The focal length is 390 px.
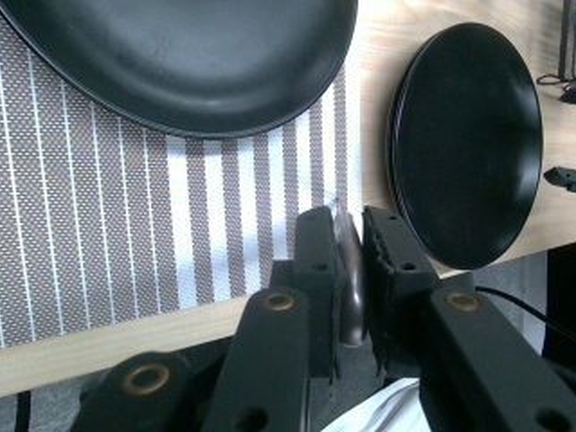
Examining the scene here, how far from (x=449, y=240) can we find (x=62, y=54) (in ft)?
1.018

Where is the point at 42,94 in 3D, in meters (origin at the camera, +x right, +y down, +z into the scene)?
(-0.125, -0.062, 0.205)

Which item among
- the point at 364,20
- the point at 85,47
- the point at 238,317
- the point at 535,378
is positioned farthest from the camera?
the point at 364,20

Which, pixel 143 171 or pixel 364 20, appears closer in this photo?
pixel 143 171

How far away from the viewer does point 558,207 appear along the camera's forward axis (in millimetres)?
488

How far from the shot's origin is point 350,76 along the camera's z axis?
30.0cm

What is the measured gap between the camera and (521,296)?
1775mm

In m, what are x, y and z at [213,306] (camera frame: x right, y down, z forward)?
(-0.049, 0.060, 0.263)

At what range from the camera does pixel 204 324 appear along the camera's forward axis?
261 millimetres

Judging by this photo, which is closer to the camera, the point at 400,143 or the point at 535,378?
the point at 535,378

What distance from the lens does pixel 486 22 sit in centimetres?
37.9

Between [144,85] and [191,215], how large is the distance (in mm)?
80

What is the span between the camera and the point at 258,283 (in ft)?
0.911

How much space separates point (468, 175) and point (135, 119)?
0.296m

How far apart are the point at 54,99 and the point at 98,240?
77 millimetres

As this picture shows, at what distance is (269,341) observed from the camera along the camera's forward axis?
0.062m

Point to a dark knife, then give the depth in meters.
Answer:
(351,278), 0.089 meters

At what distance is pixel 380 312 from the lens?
0.274 ft
